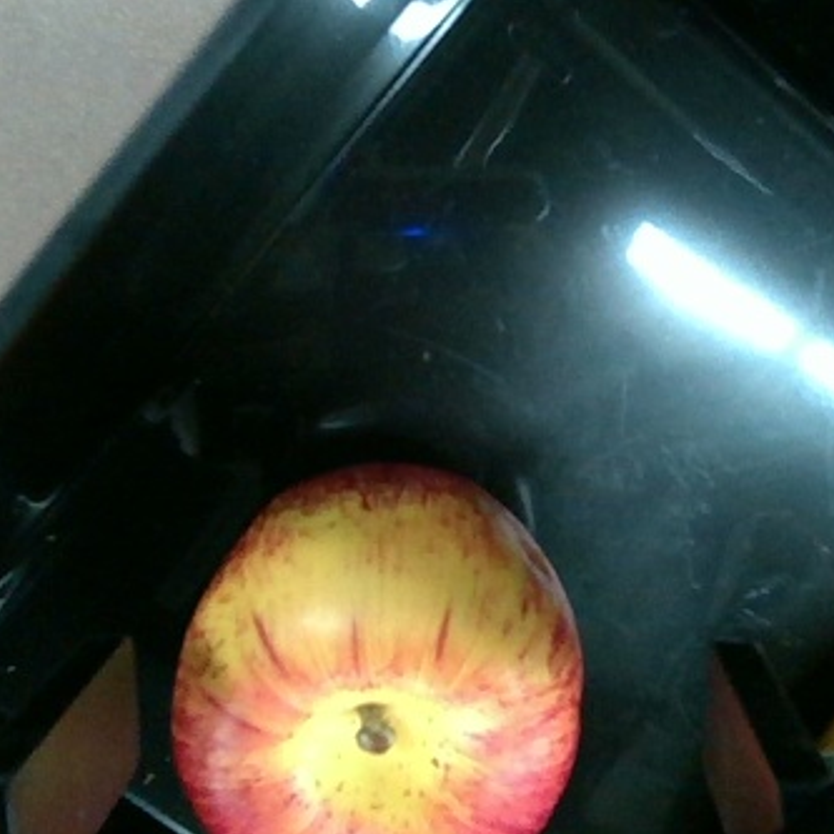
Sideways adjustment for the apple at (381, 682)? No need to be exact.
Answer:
5 mm left
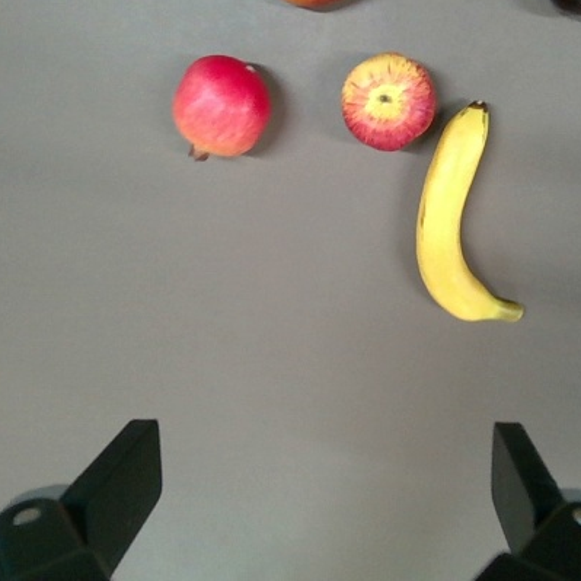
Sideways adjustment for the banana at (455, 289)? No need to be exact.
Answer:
89 mm right
